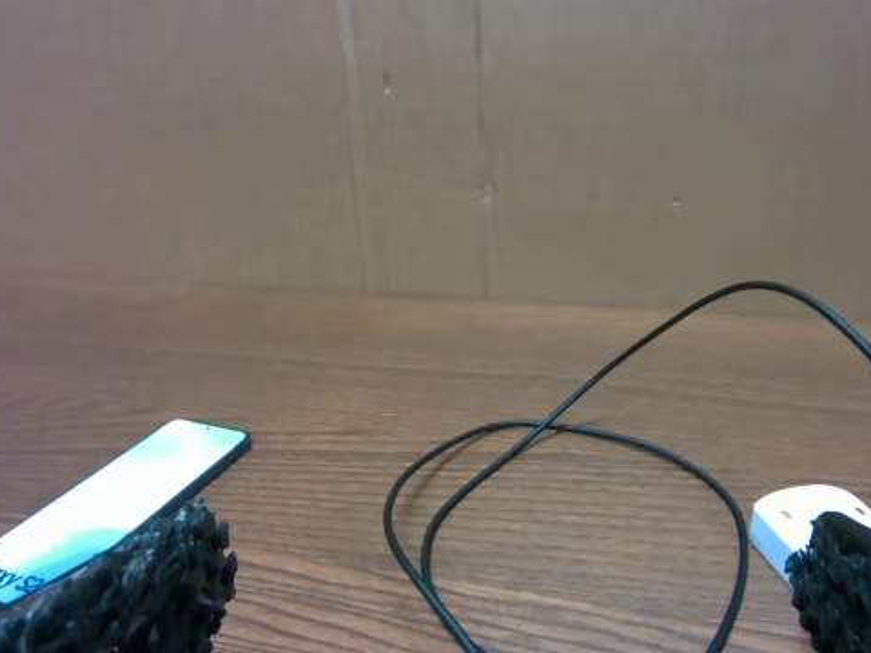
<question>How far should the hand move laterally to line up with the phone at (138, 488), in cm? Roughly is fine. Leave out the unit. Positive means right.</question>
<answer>-25</answer>
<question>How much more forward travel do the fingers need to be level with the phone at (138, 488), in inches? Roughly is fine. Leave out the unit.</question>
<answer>9</answer>
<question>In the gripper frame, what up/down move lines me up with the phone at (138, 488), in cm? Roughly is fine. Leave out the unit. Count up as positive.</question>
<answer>-18</answer>
